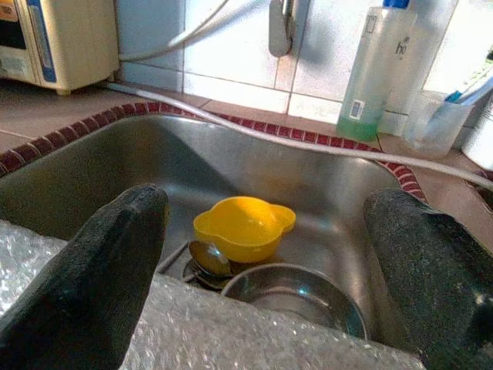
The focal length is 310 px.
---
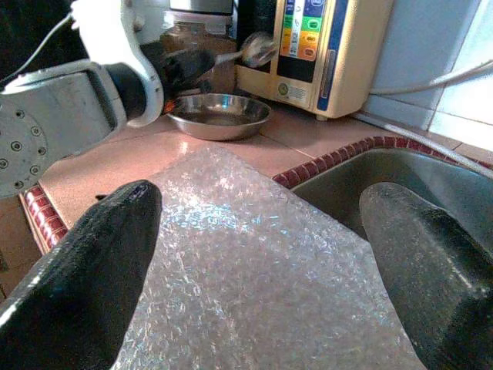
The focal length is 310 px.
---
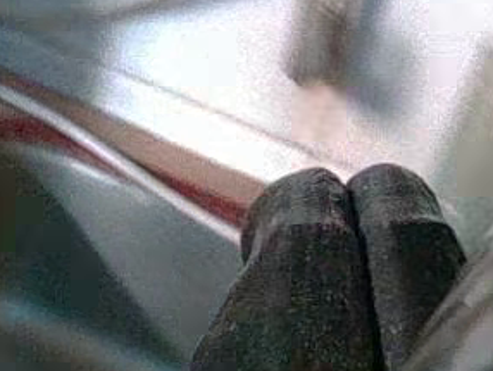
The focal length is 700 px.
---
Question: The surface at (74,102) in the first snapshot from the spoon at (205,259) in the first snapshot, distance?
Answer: 11.6 inches

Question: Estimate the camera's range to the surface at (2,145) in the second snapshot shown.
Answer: 6.4 inches

